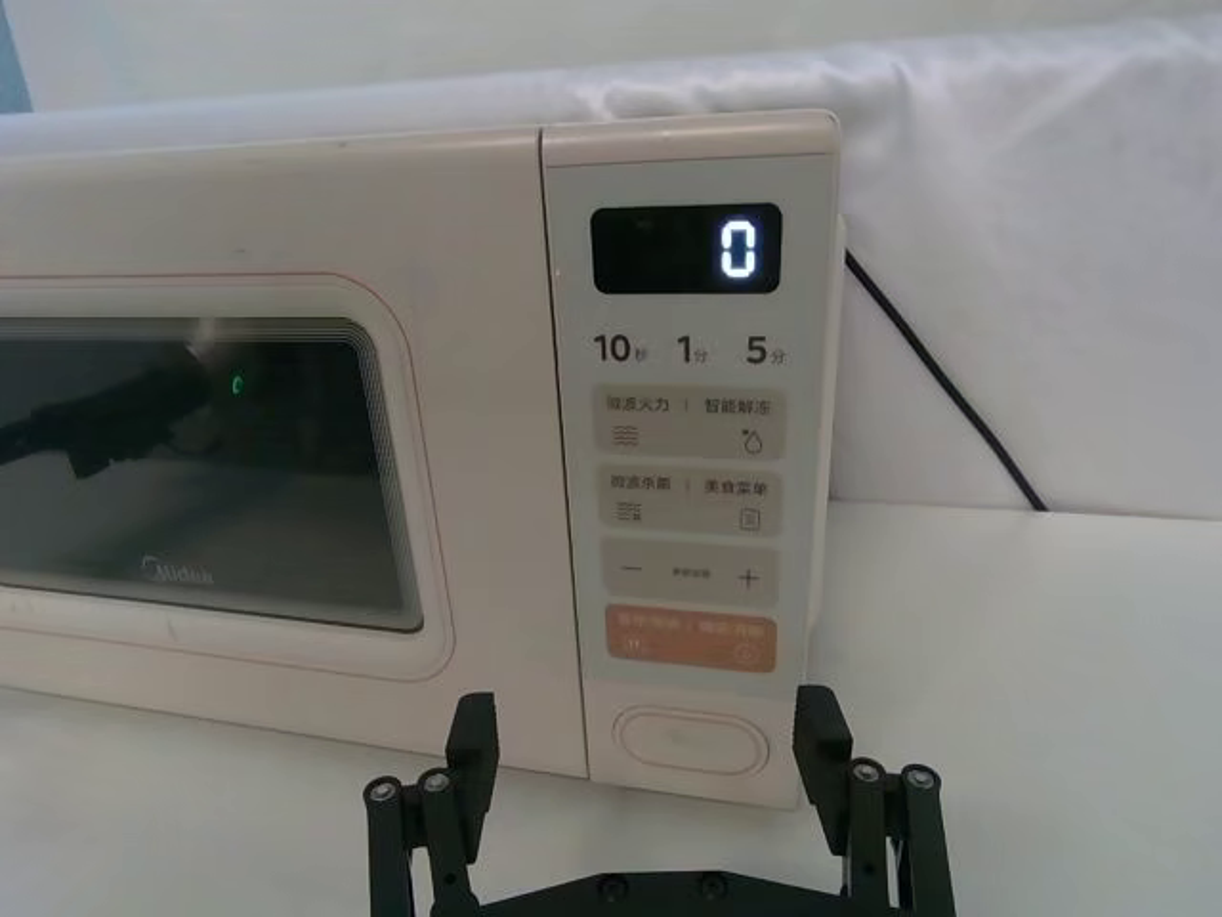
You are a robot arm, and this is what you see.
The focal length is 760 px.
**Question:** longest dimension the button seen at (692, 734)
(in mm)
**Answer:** 57 millimetres

